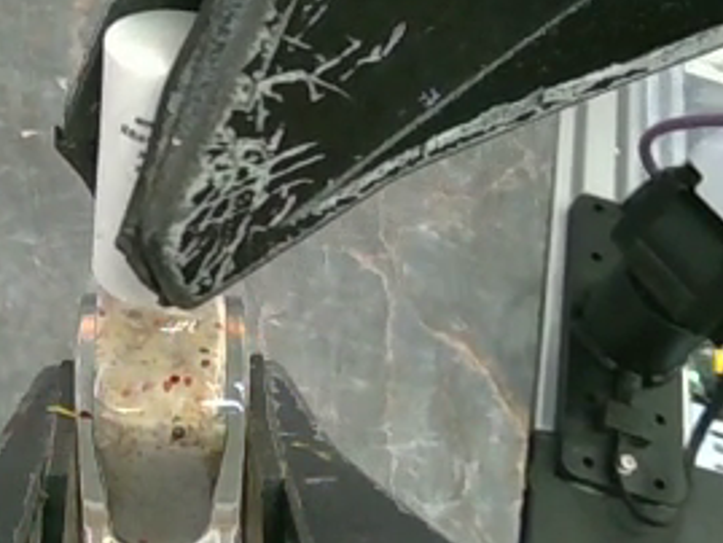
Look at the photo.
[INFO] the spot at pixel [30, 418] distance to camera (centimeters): 12.3
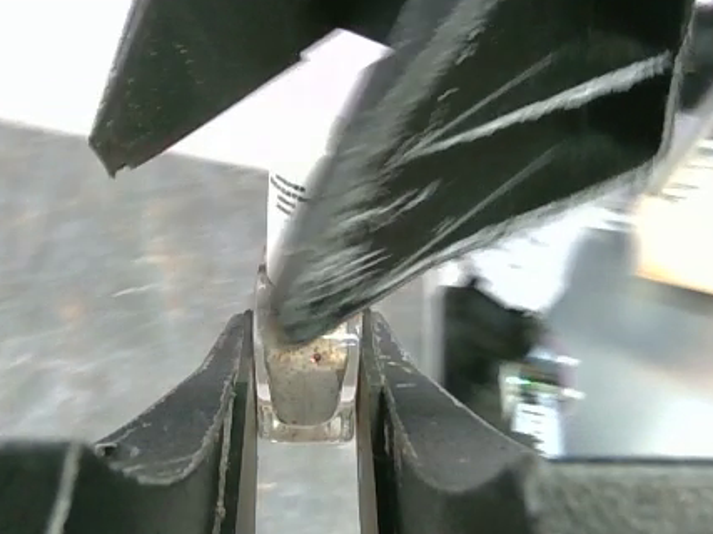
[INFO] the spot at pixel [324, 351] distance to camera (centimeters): 12.4
